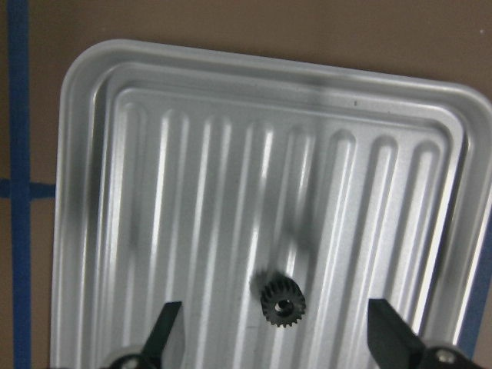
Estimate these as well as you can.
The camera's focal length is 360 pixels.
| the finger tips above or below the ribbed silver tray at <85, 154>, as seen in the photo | below |
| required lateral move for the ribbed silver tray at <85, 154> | left |
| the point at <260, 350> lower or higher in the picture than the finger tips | lower |
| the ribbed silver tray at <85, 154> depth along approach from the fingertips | 1.8 cm |
